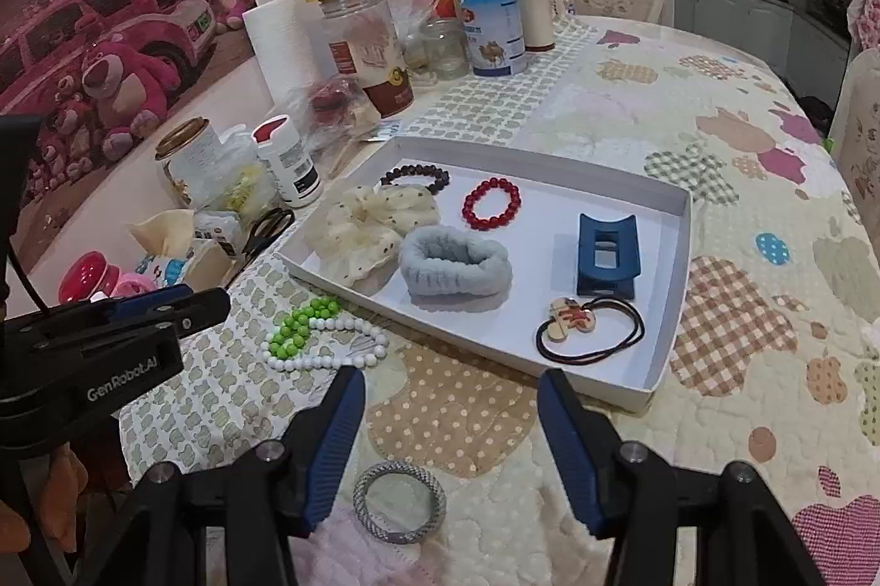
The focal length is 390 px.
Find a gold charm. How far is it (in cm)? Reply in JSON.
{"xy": [568, 315], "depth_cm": 27.1}
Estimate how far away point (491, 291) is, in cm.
29.0
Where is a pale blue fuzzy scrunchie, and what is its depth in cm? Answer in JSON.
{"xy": [441, 258], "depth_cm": 29.7}
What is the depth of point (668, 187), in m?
0.309
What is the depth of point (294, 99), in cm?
46.6
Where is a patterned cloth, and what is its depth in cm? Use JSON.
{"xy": [769, 341], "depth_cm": 22.3}
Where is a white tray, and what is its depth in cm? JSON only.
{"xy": [561, 189], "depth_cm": 37.2}
